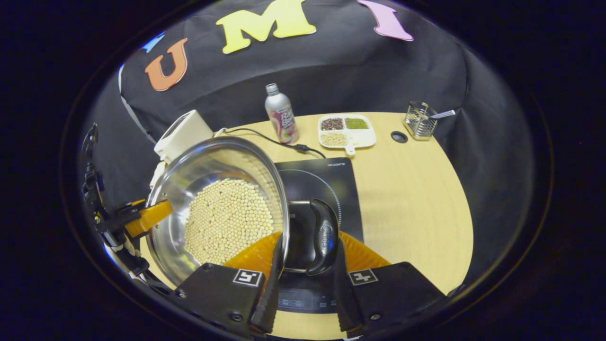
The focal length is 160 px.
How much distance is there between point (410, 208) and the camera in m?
0.249

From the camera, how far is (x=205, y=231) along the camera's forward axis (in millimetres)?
192

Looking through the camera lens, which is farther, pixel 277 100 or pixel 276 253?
pixel 277 100

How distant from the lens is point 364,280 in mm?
58

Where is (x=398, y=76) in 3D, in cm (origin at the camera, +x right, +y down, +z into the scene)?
(36.4, -43.1, 39.3)

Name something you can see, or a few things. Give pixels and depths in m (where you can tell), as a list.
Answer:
- small wire basket (420, 127)
- round pale wooden tabletop (416, 199): 0.256 m
- patterned metal bottle (281, 114): 0.343 m

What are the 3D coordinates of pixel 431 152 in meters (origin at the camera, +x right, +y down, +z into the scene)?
(0.349, -0.069, 0.312)

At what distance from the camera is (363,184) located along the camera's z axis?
306 millimetres

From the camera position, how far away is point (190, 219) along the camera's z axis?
0.687 ft

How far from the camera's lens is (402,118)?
1.352ft

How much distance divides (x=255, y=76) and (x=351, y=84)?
366mm

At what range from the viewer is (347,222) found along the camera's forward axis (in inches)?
8.73

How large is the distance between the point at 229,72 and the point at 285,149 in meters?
0.435

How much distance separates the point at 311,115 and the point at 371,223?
1.428 ft

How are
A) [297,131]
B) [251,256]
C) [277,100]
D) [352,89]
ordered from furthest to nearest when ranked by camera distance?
[352,89]
[297,131]
[277,100]
[251,256]

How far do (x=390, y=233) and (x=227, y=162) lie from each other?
312 mm

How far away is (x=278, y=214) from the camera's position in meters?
0.180

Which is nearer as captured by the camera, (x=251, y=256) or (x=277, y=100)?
(x=251, y=256)
